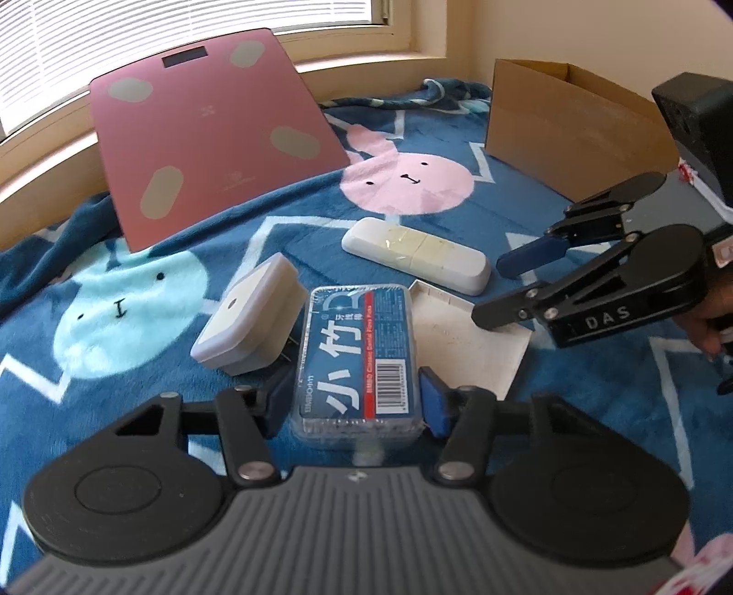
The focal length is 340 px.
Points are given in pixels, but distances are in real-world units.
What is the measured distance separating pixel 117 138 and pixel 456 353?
1.251ft

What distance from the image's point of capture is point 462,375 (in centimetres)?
18.3

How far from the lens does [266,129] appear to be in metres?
0.342

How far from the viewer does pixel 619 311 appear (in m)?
0.111

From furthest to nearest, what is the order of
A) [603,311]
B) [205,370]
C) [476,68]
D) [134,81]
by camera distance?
[476,68]
[134,81]
[205,370]
[603,311]

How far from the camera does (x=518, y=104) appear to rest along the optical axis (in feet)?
1.028

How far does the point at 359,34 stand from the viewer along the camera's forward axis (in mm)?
476

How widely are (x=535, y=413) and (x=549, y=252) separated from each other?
15.7 centimetres

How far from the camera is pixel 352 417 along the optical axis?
0.125 m

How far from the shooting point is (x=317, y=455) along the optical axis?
15.0 cm

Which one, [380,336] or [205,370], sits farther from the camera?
[205,370]

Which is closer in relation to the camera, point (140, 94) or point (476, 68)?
point (140, 94)

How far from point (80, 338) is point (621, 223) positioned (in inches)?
15.33

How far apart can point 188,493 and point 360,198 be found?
299 millimetres

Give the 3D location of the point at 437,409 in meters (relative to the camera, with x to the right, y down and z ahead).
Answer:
(0.027, 0.040, 0.107)

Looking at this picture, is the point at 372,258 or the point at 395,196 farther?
the point at 395,196

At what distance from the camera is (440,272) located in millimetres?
230

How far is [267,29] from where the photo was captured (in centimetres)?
36.4

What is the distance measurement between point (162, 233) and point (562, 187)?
0.420 metres

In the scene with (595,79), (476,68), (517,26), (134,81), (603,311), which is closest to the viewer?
(603,311)

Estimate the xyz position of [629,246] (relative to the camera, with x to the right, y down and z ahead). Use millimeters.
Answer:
(136, -22, 130)

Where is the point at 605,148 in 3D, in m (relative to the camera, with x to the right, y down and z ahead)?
(0.246, -0.140, 0.250)

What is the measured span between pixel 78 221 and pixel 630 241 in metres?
0.453
